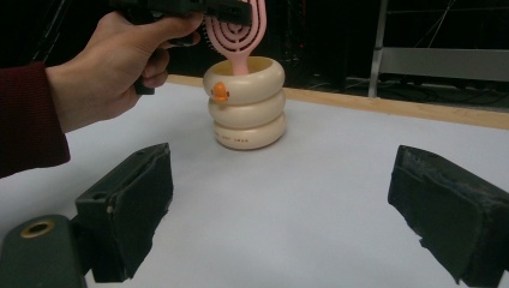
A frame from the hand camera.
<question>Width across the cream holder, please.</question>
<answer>approx. 9.7 centimeters</answer>
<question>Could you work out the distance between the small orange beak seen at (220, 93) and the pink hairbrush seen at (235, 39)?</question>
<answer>approx. 6.2 centimeters</answer>
